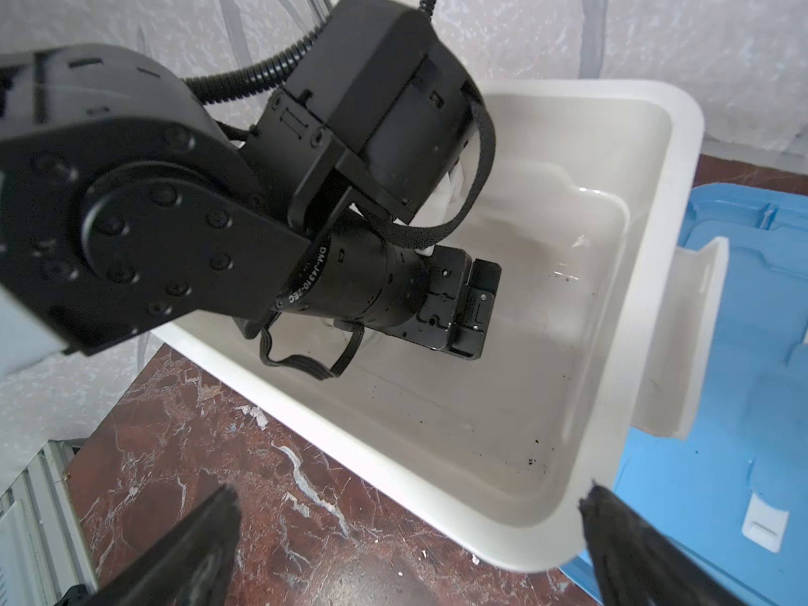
Quick one: depth of the white tub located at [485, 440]? (in mm) Use a full sentence.
Answer:
The range from the camera to the white tub is 302 millimetres.
Tell me whether the jaws would still fall short of the blue lid once pushed 50 millimetres along their axis.
Answer:
Yep.
What left-right shift would put the TCP in line with the white tub? (in mm) Use a full sentence.
Answer:
The left-right offset of the white tub with respect to the end effector is 72 millimetres to the right.
